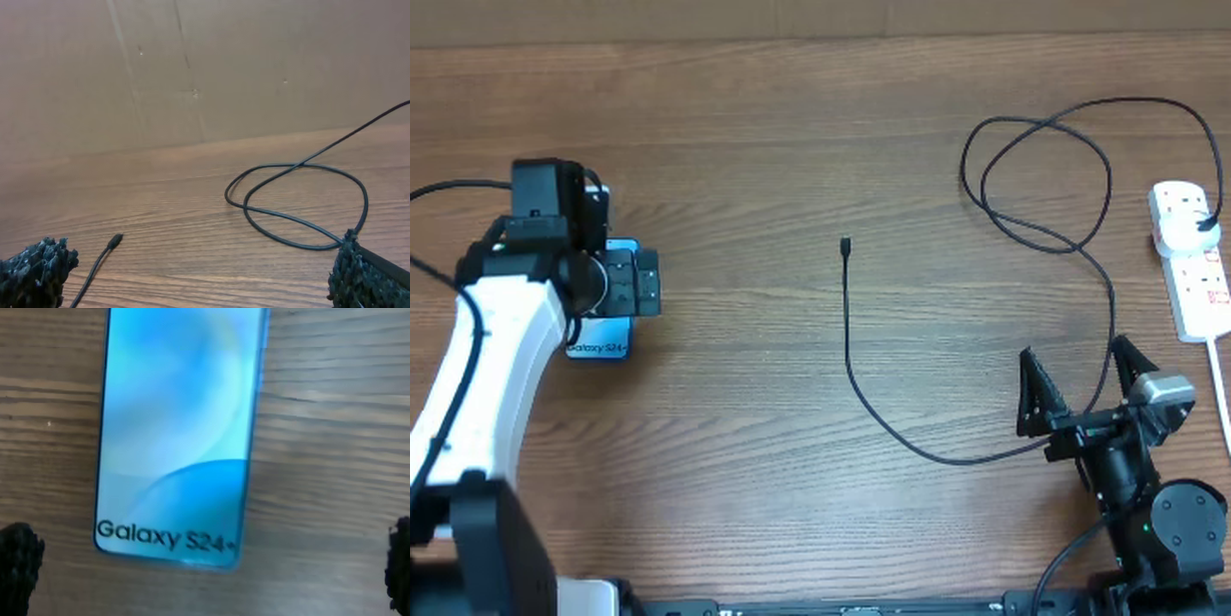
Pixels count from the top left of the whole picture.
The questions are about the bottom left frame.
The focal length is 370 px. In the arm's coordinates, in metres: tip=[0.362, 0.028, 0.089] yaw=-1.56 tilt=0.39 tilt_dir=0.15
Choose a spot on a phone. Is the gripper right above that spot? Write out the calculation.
Phone: at (182, 400)
Spot straight below the gripper: (225, 468)
Error right in the picture ≈ -0.021 m
Error up in the picture ≈ 0.033 m
Picture right, in the arm's axes = (cos(yaw), sin(yaw)) = (cos(-1.56), sin(-1.56)) = (0.011, -1.000)
Picture up, in the arm's axes = (-sin(yaw), cos(yaw)) = (1.000, 0.011)
Move = error right * picture right + error up * picture up = -0.021 * (0.011, -1.000) + 0.033 * (1.000, 0.011) = (0.033, 0.021) m
Target = tip + move = (0.362, 0.028) + (0.033, 0.021) = (0.395, 0.049) m
Distance to move = sqrt(0.033^2 + 0.021^2) = 0.039 m
Lined up (within 0.02 m)? 0.039 >= 0.02, so no
